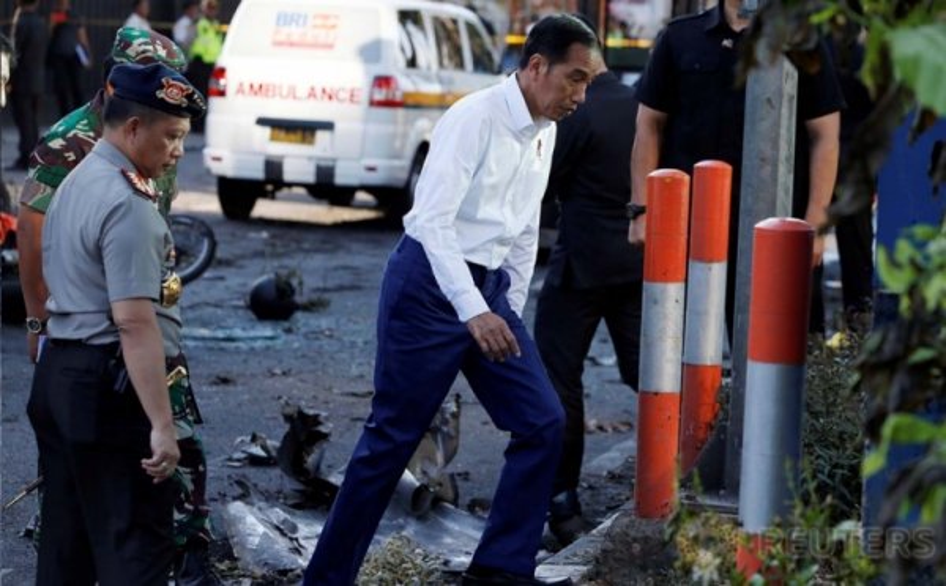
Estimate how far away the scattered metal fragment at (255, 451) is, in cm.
1391.7
